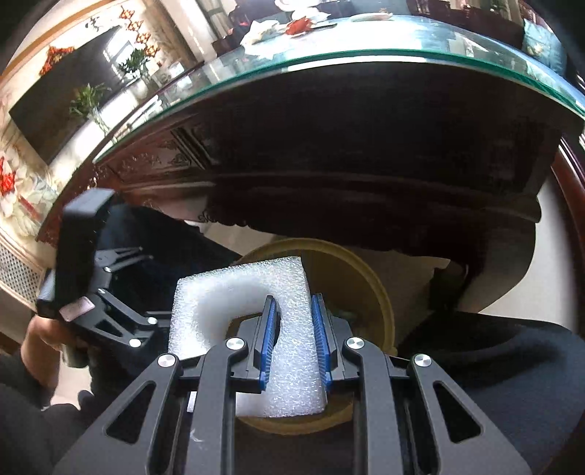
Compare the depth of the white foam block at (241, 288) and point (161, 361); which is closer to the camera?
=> Point (161, 361) is closest.
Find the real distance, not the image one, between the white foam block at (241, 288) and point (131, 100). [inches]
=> I'd say 100.5 in.
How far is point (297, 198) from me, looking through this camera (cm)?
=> About 29.5 cm.
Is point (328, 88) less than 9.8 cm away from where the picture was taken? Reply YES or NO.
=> NO
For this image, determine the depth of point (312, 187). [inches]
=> I'd estimate 10.7 in.
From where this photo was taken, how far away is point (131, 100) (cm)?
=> Around 147.4 cm.
